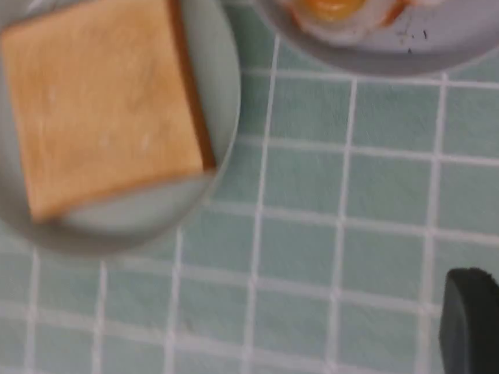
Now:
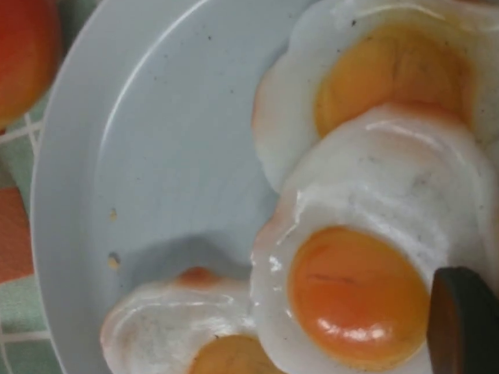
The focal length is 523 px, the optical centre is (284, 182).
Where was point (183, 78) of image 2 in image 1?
out of view
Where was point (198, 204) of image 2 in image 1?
out of view
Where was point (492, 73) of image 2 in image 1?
out of view
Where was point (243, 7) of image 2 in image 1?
out of view
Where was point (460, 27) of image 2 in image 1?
out of view
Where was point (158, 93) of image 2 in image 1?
out of view
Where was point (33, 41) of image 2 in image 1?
out of view
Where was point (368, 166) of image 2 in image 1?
out of view
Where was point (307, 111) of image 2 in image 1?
out of view
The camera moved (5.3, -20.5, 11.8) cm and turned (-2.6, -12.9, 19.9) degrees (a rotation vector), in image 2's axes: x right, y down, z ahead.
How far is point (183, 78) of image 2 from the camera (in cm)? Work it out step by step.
Match in image 1: out of view, so can't triangulate
Estimated depth ≈ 16.1 cm
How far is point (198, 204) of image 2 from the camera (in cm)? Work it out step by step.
Match in image 1: out of view, so can't triangulate
Estimated depth ≈ 16.6 cm
